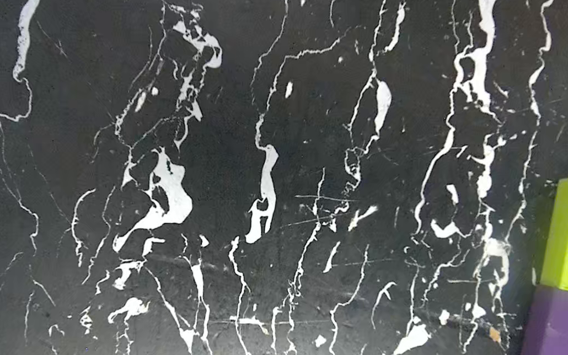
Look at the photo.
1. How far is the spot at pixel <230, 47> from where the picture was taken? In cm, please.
21.5 centimeters.
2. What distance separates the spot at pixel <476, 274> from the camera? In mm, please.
222 millimeters.
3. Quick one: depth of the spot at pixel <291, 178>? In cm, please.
21.3 centimeters.
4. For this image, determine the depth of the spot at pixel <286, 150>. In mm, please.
214 millimeters.
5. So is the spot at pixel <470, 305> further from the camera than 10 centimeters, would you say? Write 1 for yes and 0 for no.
1
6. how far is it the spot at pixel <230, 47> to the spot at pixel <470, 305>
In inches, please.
7.8 inches.
